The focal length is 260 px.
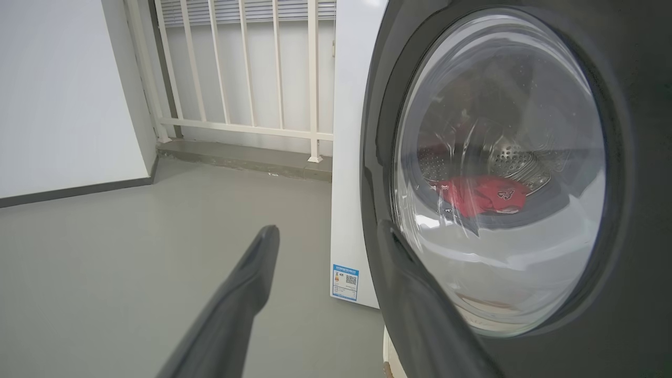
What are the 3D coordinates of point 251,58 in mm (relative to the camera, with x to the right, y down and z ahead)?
(-388, -578, 1199)

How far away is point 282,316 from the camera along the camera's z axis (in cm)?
62.3

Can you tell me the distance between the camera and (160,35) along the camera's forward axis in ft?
4.186

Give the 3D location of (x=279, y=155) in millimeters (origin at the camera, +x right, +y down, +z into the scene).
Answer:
(-297, -142, 1403)

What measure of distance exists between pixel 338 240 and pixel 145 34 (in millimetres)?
1475

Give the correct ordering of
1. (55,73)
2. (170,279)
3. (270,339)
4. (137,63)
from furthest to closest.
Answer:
(137,63) → (55,73) → (170,279) → (270,339)

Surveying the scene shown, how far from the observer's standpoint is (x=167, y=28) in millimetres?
1250

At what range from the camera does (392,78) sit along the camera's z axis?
37.3cm

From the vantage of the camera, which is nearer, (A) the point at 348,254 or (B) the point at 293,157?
(A) the point at 348,254

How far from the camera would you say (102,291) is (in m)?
0.664

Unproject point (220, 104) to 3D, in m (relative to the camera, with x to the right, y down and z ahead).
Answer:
(-0.597, -0.408, 1.355)

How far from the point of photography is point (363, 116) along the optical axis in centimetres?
43.0

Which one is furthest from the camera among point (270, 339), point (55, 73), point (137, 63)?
point (137, 63)

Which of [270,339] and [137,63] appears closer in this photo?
[270,339]

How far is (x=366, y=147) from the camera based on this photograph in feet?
1.453

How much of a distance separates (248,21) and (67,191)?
1125mm

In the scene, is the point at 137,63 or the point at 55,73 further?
the point at 137,63

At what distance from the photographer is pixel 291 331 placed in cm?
58.8

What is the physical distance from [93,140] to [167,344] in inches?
43.06

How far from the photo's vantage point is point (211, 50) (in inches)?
48.81

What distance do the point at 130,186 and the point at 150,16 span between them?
0.842 meters

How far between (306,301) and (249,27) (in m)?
1.150

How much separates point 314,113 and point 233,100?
44.6 centimetres
